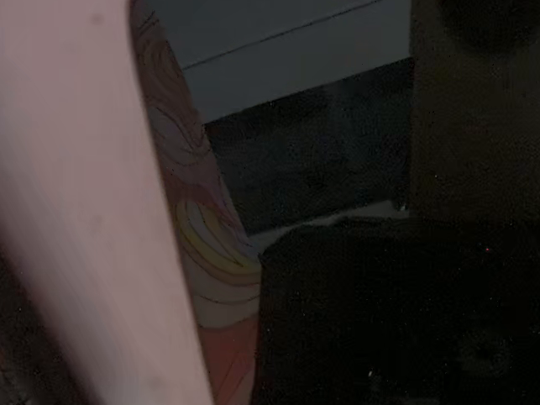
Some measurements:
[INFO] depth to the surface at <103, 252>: 10 cm
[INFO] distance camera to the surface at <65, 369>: 10 cm
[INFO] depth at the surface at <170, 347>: 10 cm
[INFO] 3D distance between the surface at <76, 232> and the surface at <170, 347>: 2 cm
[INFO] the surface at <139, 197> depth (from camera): 9 cm
